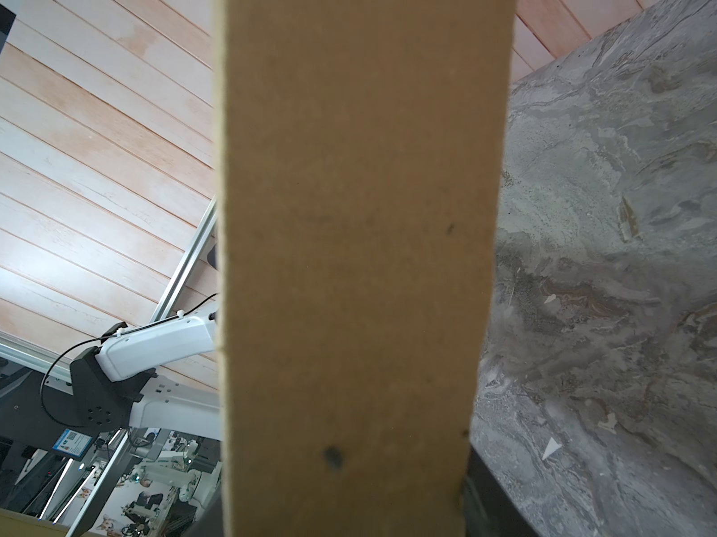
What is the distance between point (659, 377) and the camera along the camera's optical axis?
0.211 meters

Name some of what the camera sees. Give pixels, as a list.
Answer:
- box wall (357, 279)

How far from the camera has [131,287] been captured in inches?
29.12

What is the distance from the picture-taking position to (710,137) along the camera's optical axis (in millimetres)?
249

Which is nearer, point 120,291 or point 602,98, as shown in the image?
point 602,98

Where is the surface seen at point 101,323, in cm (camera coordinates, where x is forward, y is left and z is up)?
(74.4, 63.4, -12.6)

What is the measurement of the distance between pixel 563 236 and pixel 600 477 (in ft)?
0.710

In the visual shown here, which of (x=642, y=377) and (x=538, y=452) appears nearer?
(x=642, y=377)

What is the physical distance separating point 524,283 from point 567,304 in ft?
0.198

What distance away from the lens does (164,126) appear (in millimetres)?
690

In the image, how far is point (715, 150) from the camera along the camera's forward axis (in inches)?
9.54

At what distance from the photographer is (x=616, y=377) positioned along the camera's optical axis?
0.233m

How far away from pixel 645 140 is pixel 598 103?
109 millimetres

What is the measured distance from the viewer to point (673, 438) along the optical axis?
193mm

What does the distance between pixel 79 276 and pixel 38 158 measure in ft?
0.850

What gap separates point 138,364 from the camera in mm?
441

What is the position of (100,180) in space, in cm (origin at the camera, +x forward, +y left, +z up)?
(68.8, 59.6, 19.2)

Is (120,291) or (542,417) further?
(120,291)
